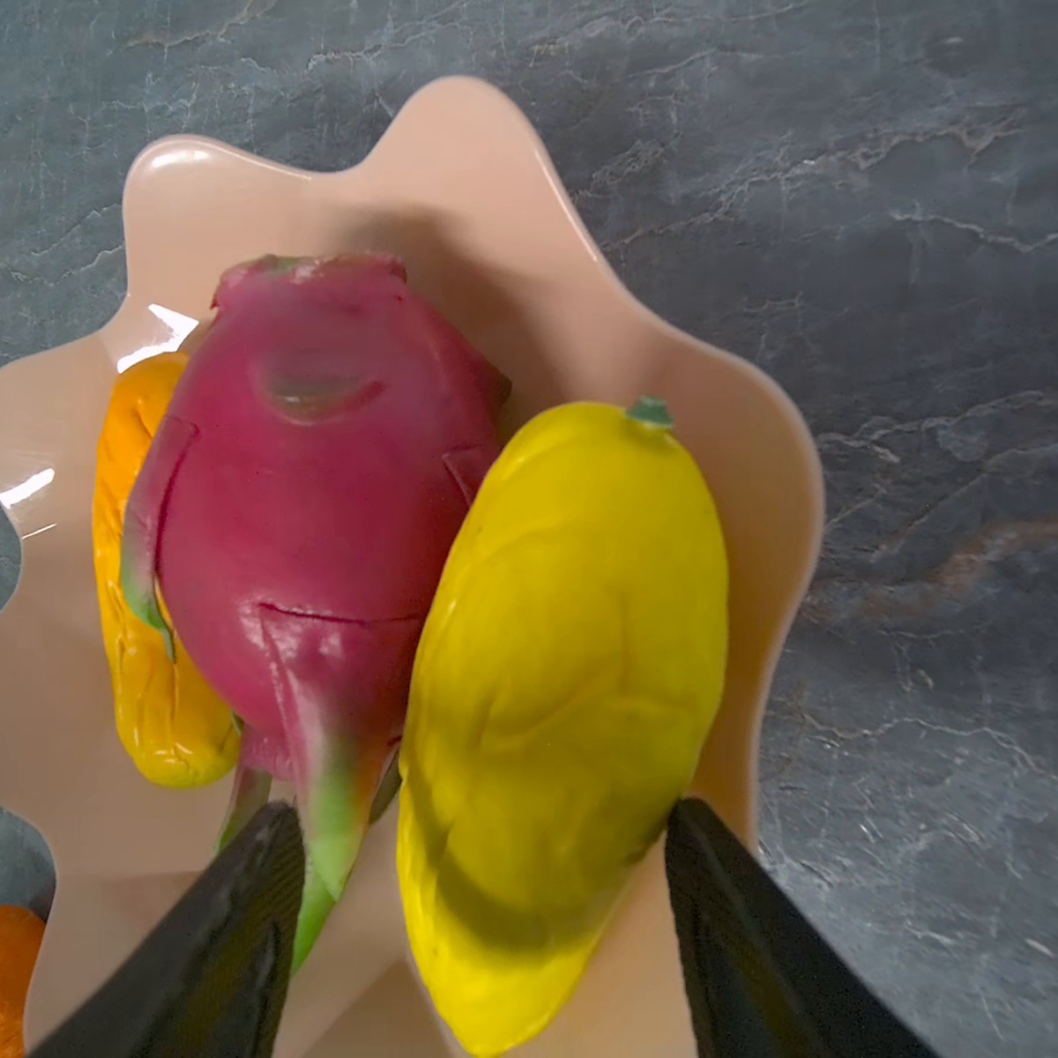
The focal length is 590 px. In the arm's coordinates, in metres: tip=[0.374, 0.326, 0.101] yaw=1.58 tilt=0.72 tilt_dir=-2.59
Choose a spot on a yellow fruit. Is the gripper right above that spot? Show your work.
Yellow fruit: at (567, 642)
Spot straight below the gripper: (478, 845)
Gap right in the picture ≈ 0.016 m
Gap up in the picture ≈ 0.030 m
Picture right, in the arm's axes = (cos(yaw), sin(yaw)) = (cos(1.58), sin(1.58)) = (-0.009, 1.000)
Picture up, in the arm's axes = (-sin(yaw), cos(yaw)) = (-1.000, -0.009)
Move = gap right * picture right + gap up * picture up = 0.016 * (-0.009, 1.000) + 0.030 * (-1.000, -0.009) = (-0.030, 0.016) m
Goal = tip + move = (0.374, 0.326) + (-0.030, 0.016) = (0.344, 0.342) m
Distance to move = sqrt((-0.030)^2 + 0.016^2) = 0.034 m
Lined up (within 0.02 m)? 0.034 >= 0.02, so no
